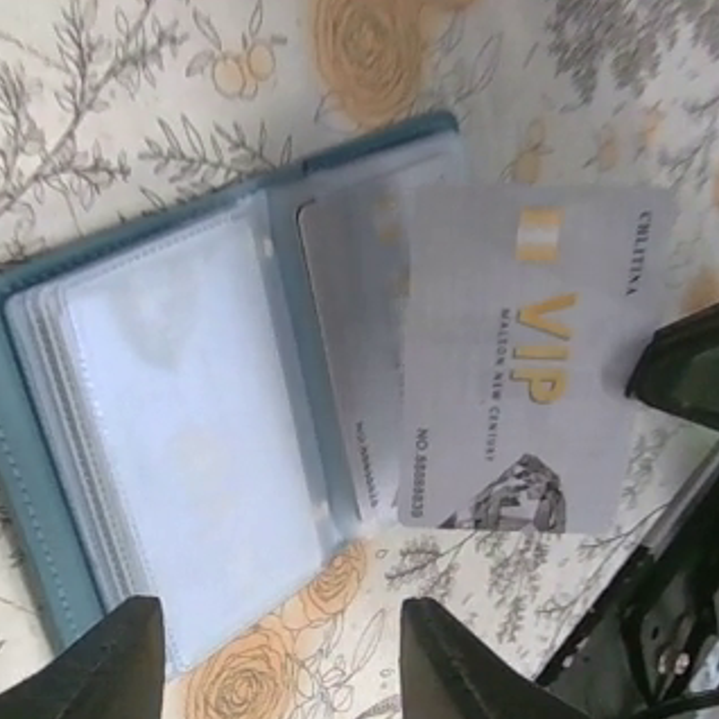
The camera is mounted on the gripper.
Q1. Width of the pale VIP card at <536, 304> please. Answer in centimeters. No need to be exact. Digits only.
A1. 5

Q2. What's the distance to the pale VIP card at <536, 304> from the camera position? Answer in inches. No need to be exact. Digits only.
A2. 8

